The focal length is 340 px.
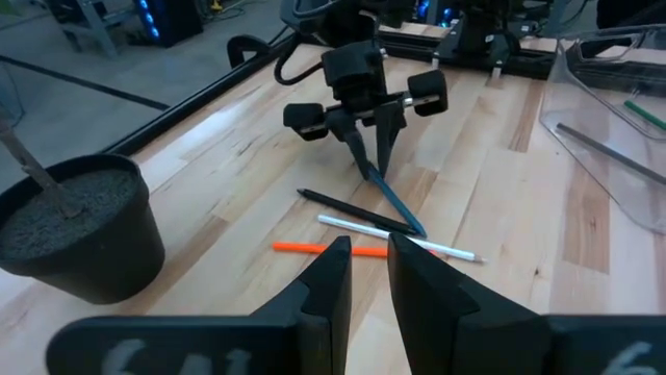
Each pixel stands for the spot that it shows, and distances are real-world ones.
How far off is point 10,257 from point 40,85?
3.30 m

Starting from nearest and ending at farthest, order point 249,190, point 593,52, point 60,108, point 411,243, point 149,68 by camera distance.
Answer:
point 411,243
point 249,190
point 593,52
point 60,108
point 149,68

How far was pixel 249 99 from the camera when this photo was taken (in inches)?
22.90

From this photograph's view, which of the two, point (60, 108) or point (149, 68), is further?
point (149, 68)

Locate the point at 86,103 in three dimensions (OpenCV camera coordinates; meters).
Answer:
(-1.768, -0.615, 2.365)

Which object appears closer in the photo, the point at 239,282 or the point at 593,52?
the point at 239,282

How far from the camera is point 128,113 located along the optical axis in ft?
7.30

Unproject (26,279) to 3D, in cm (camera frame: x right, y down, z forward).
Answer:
(-31.5, 9.1, 34.0)

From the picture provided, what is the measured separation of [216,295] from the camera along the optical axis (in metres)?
0.31

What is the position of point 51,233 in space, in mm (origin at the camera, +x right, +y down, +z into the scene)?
(-229, 35, 268)

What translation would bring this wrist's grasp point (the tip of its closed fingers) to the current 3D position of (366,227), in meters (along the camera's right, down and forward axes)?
(0.022, 0.020, 0.243)

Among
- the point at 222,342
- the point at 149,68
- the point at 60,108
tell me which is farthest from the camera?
the point at 149,68

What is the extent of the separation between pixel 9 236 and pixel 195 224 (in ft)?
0.50

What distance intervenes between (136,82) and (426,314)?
9.998 feet

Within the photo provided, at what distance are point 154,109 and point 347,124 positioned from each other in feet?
7.40

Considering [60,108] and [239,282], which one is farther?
[60,108]

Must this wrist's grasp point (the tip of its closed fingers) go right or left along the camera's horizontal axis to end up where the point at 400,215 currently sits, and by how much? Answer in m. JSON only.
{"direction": "right", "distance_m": 0.059}

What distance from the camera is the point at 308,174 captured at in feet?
1.41

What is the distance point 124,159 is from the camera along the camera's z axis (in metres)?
0.31

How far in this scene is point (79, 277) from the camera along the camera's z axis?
265mm

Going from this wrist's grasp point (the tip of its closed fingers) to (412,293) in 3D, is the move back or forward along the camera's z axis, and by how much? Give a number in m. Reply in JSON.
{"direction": "back", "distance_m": 0.031}

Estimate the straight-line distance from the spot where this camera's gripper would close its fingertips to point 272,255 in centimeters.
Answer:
24.9

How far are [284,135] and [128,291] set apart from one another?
0.28 meters

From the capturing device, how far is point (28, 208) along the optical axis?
0.956 feet

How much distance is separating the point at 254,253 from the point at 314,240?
63 mm

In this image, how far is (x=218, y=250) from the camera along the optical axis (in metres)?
0.35

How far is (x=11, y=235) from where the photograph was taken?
270 mm
